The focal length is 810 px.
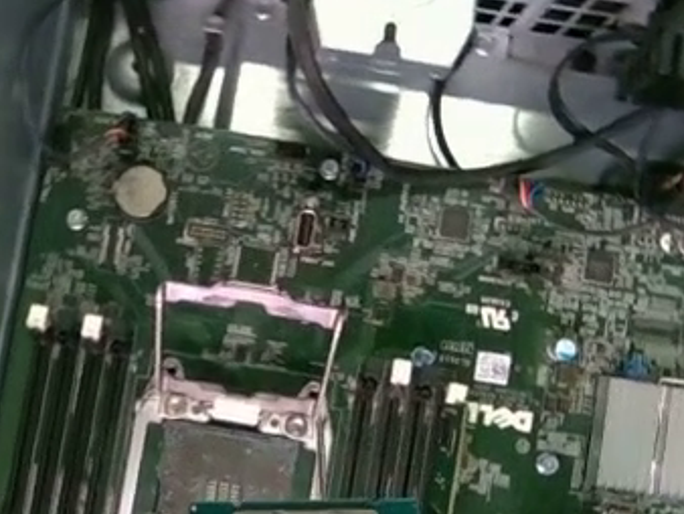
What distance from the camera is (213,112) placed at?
0.33 metres

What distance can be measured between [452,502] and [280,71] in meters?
0.18

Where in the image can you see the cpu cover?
(247, 300)

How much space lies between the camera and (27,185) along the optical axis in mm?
298

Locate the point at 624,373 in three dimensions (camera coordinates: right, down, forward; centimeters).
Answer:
(10.7, 4.5, 31.7)

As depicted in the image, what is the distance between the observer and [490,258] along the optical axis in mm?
320

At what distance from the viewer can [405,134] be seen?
1.104 ft

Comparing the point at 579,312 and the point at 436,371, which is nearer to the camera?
the point at 436,371

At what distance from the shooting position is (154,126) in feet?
1.03

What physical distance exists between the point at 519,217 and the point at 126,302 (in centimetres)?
15.7

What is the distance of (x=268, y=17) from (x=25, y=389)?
180 mm

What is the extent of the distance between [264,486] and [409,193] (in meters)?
0.13

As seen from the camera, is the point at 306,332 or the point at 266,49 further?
the point at 266,49

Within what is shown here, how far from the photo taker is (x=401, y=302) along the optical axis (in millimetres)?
315

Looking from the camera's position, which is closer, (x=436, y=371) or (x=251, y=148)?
(x=436, y=371)

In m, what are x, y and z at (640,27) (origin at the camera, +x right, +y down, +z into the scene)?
(0.112, -0.087, 0.318)

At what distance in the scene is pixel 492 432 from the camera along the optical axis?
31.3cm

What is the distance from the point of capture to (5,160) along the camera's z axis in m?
0.27
